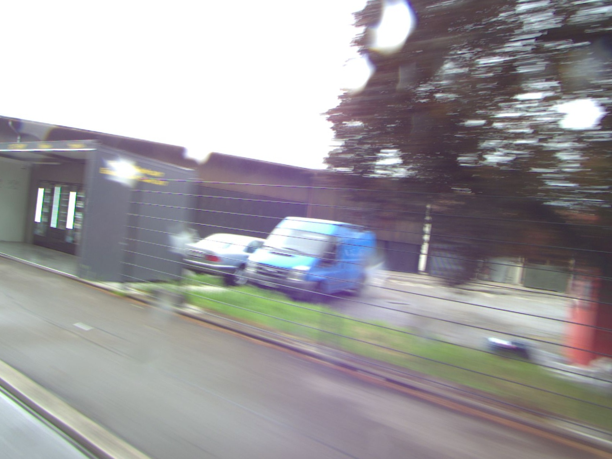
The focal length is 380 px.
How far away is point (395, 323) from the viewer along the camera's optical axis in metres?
9.21

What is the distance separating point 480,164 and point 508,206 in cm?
163

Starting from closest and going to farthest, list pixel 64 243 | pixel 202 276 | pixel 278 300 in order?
pixel 278 300
pixel 202 276
pixel 64 243

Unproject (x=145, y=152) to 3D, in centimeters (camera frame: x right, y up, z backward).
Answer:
(-1008, 468, -2370)

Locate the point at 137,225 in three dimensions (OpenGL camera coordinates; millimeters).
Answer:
(-3433, 87, -7646)

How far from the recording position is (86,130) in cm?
2561

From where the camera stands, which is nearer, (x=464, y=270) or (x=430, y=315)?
(x=464, y=270)

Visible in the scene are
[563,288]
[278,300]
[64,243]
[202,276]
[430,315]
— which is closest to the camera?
[278,300]

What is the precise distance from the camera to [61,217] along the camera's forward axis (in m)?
12.2

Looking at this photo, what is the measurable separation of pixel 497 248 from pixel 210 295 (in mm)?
5465

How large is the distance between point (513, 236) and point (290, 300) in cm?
601

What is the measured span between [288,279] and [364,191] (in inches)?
126

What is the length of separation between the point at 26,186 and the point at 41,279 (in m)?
6.16

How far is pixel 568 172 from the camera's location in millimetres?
5035

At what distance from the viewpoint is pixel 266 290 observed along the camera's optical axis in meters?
9.18

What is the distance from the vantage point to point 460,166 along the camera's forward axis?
603 centimetres

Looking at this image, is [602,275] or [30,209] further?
[30,209]

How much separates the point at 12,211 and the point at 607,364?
1448 cm

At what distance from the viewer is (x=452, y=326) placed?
32.4ft

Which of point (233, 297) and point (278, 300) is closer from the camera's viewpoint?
point (233, 297)

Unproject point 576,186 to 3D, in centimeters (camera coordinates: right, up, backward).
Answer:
(366, 55, -517)

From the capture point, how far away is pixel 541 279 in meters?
30.3

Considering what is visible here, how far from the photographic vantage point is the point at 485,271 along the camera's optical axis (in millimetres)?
4193
